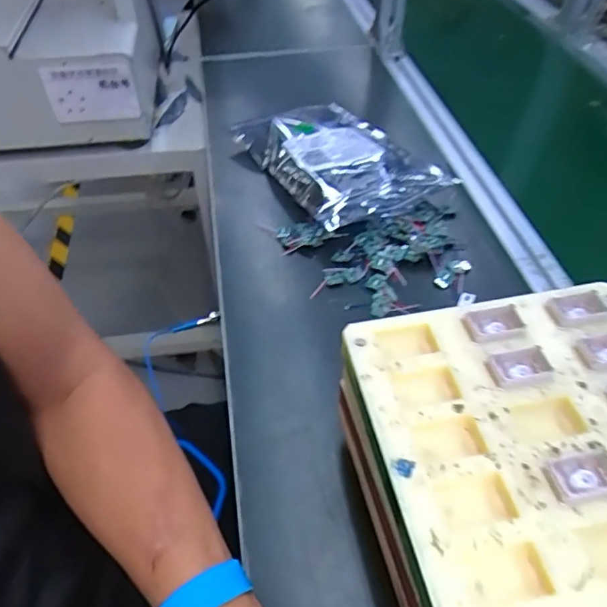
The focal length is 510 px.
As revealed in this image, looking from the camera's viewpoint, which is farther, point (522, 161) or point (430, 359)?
point (522, 161)

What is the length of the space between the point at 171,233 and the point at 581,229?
1.10 m

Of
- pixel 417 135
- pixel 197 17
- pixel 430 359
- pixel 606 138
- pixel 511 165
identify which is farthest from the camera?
pixel 511 165

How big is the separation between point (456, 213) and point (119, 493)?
0.44 metres

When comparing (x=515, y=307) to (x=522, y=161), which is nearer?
(x=515, y=307)

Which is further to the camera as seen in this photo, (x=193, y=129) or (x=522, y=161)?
(x=522, y=161)

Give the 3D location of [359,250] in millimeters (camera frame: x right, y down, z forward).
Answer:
(58, -55, 527)

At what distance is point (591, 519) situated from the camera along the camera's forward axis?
23.1cm

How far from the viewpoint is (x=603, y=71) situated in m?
0.81

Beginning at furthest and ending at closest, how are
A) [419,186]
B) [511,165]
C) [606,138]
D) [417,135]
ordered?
1. [511,165]
2. [606,138]
3. [417,135]
4. [419,186]

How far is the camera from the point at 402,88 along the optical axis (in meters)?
0.81

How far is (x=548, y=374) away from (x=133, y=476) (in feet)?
0.81

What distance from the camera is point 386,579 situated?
31.4 centimetres

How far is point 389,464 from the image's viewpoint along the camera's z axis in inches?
9.82

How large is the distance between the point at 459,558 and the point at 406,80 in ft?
2.48

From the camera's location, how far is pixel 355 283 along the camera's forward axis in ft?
1.65

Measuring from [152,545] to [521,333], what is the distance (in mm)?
245

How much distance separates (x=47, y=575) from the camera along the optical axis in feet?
0.99

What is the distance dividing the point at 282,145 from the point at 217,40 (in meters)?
0.59

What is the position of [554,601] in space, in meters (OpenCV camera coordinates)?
(0.103, 0.122, 0.209)

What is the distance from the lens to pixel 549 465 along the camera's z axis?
245mm

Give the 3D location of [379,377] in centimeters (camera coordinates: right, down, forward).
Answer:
(4.3, 4.2, 28.5)

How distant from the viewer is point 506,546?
225mm
